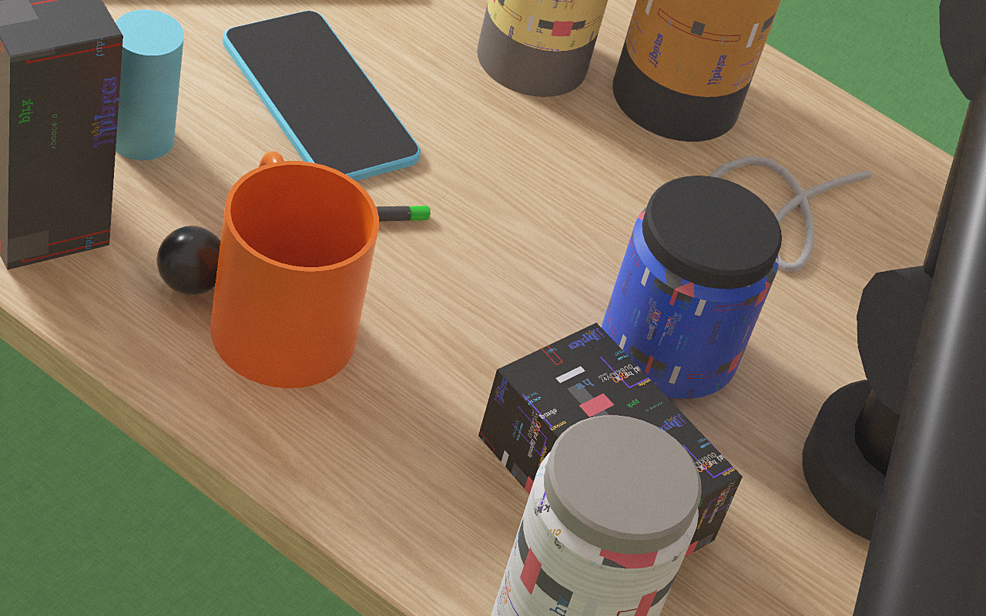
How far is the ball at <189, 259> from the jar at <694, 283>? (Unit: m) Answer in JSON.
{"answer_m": 0.283}

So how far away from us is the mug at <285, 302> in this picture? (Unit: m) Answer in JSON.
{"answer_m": 1.095}

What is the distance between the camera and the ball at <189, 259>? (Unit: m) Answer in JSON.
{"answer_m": 1.153}

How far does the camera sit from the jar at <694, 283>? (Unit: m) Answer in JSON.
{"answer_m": 1.127}

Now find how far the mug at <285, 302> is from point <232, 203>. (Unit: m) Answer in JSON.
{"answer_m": 0.063}

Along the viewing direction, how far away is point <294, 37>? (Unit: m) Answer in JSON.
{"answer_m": 1.338}

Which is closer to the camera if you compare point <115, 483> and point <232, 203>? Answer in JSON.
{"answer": "point <232, 203>"}

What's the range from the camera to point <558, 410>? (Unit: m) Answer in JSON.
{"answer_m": 1.094}

